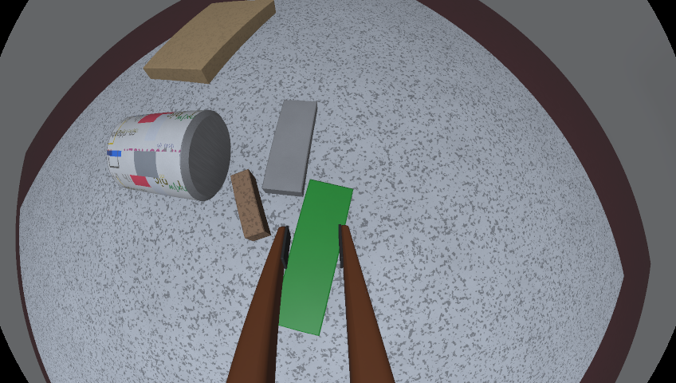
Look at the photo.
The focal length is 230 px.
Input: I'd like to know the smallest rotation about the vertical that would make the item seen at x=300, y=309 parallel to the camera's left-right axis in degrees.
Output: 77°
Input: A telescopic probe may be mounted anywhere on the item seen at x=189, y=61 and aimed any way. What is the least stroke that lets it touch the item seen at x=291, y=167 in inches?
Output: 5 inches
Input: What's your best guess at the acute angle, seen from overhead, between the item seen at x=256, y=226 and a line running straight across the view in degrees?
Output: 69°
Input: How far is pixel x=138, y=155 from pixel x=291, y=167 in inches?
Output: 5 inches
